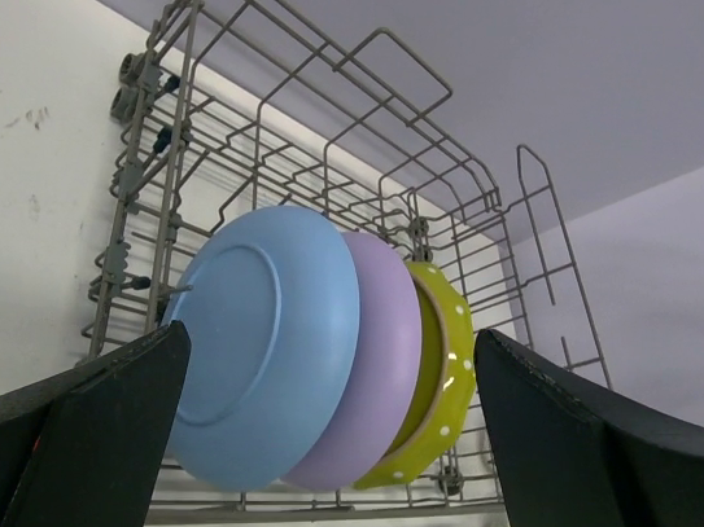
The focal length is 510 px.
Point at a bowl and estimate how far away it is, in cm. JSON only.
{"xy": [433, 424], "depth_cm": 35.4}
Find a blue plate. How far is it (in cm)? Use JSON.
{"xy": [269, 312], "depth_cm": 30.3}
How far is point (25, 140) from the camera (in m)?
0.42
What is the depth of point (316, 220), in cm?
33.1
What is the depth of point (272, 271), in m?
0.31
